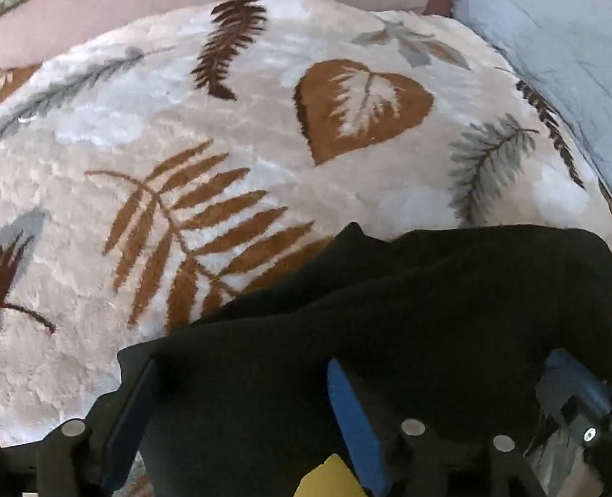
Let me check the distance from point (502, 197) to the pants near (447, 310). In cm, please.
15.2 cm
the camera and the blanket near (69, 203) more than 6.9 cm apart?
Yes
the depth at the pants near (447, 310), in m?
0.137 m
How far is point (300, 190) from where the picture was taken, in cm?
19.4 cm
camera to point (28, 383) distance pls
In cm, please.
10.9 cm
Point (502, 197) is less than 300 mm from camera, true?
Yes
